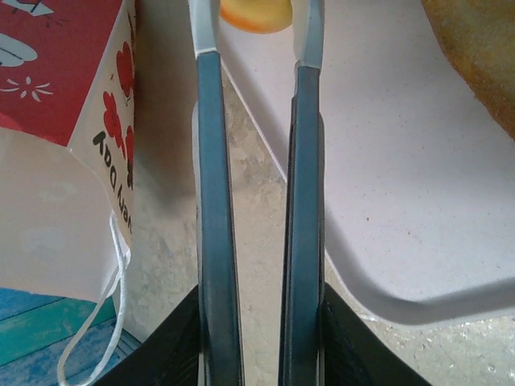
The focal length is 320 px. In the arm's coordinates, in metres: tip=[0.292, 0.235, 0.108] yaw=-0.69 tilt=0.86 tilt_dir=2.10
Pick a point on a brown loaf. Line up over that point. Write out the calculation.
Brown loaf: at (475, 30)
Going straight down, the gripper lands at: (405, 225)
Error right in the image ≈ 0.032 m
Error up in the image ≈ 0.077 m
Image right, in the arm's axes = (cos(yaw), sin(yaw)) = (cos(-0.69), sin(-0.69)) = (0.771, -0.637)
Image up, in the arm's axes = (-sin(yaw), cos(yaw)) = (0.637, 0.771)
Move = error right × image right + error up × image up = 0.032 × (0.771, -0.637) + 0.077 × (0.637, 0.771) = (0.074, 0.039) m
New position = tip + move = (0.292, 0.235) + (0.074, 0.039) = (0.366, 0.274) m
Length of the move = √(0.074² + 0.039²) = 0.084 m
Lined up to begin with (within 0.02 m)? 0.084 ≥ 0.02, so no
